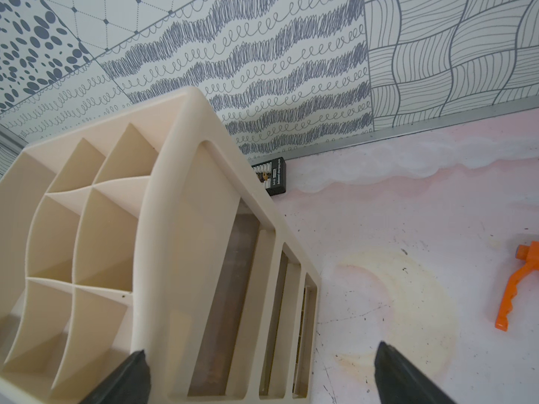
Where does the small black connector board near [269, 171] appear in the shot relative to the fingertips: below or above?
above
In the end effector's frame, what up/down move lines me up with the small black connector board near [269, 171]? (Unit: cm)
down 4.5 cm
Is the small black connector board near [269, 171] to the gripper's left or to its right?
right
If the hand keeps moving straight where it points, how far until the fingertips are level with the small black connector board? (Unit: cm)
around 39.5 cm
